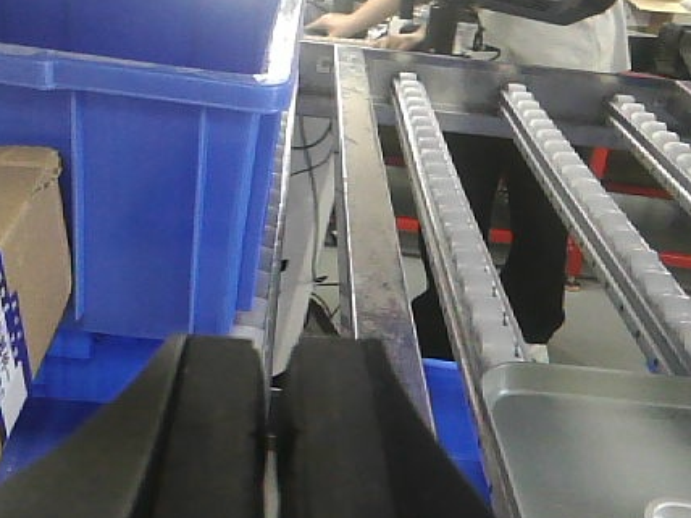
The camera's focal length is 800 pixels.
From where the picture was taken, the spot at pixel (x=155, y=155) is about thirty-nine centimetres away.
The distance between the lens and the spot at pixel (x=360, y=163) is eighty-five centimetres.
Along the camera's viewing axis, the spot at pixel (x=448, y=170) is seventy-nine centimetres out.
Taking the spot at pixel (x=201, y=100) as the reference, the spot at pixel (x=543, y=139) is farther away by sixty-seven centimetres.
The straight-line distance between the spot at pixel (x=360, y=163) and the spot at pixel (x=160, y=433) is seventy-seven centimetres.
